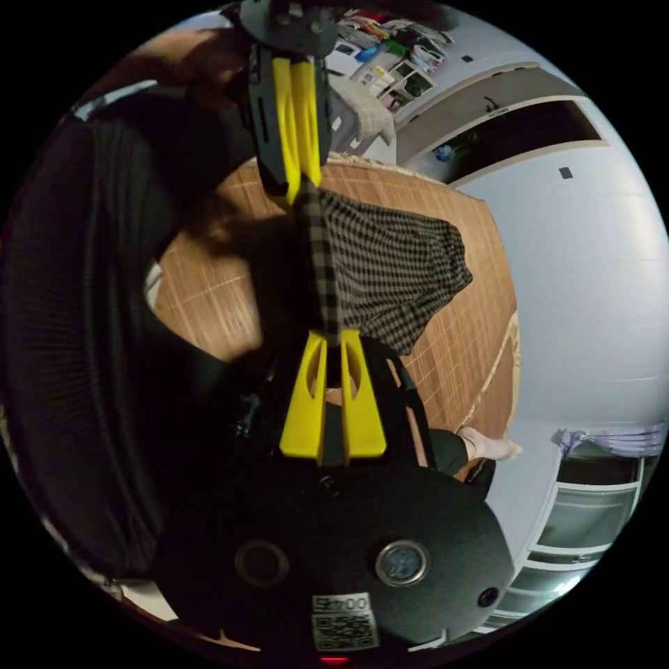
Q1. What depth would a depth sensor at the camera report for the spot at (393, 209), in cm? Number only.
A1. 45.7

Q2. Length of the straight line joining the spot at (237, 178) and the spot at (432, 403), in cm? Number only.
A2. 76.2

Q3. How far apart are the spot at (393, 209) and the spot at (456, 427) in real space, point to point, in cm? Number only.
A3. 80.3

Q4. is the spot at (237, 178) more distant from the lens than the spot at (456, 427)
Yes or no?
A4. no

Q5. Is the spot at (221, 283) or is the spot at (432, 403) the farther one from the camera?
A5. spot at (432, 403)

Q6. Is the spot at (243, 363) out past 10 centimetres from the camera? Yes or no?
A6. yes

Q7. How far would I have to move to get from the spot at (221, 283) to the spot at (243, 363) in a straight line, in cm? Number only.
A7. 13.7

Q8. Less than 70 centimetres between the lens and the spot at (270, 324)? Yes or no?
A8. yes

